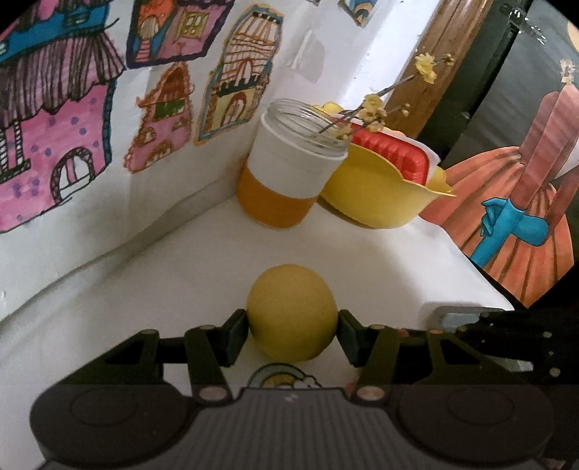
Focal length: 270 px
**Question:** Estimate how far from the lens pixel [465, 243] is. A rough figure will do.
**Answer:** Around 65 centimeters.

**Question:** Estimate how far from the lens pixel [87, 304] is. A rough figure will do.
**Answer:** Around 13 centimeters.

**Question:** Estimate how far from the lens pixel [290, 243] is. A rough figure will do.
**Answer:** Around 25 centimeters.

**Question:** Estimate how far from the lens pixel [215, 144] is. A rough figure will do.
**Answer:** Around 18 centimeters.

